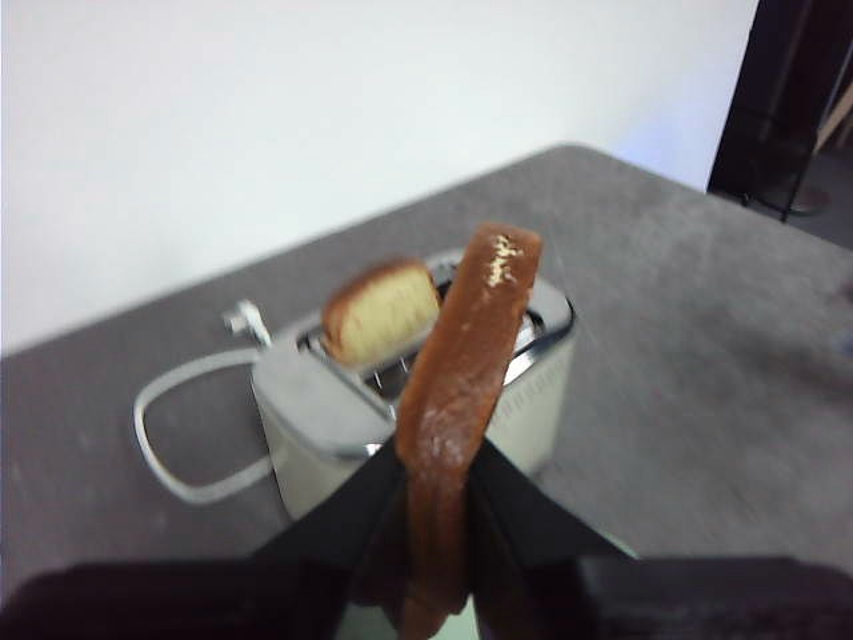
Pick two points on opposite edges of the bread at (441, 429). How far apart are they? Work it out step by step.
Physical span ≈ 1.5 cm
Edge pixels: (397, 420), (483, 438)
Apparent span = √((483 - 397)² + (438 - 420)²) = 88 px
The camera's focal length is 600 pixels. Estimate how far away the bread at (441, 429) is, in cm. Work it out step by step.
Distance = focal length × physical span / apparent span = 600 × 1.5 / 88 = 10.2 cm
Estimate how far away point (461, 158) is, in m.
1.069
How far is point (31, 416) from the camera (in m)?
0.653
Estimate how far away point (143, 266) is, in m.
0.788
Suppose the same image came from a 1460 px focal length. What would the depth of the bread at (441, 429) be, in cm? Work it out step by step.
Distance = focal length × physical span / apparent span = 1460 × 1.5 / 88 = 24.9 cm
